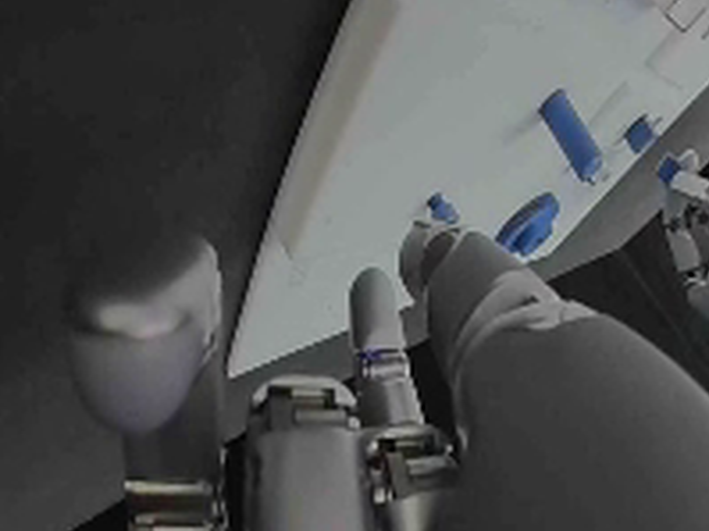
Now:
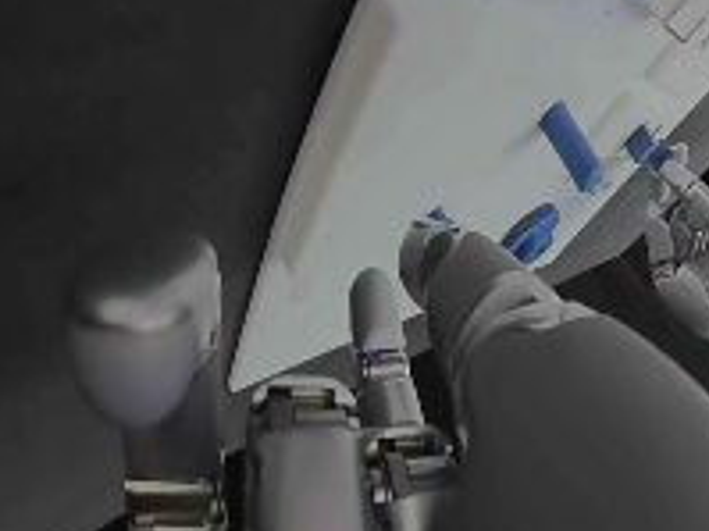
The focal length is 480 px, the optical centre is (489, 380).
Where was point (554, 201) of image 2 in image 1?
[553, 190]
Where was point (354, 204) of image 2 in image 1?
[353, 188]
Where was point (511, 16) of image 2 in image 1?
[511, 1]
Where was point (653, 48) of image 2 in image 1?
[654, 37]
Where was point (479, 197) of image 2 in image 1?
[479, 184]
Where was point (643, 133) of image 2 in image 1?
[643, 125]
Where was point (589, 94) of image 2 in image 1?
[590, 83]
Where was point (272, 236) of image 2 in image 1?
[271, 219]
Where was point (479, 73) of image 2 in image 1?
[479, 58]
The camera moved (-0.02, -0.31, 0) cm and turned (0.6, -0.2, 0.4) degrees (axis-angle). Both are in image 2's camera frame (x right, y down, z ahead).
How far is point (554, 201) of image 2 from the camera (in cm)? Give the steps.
In image 1: (553, 190)
Lens distortion: too large to triangulate
Depth ~ 37.2 cm
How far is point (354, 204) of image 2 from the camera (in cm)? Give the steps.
In image 1: (353, 188)
Lens distortion: too large to triangulate
Depth ~ 18.4 cm
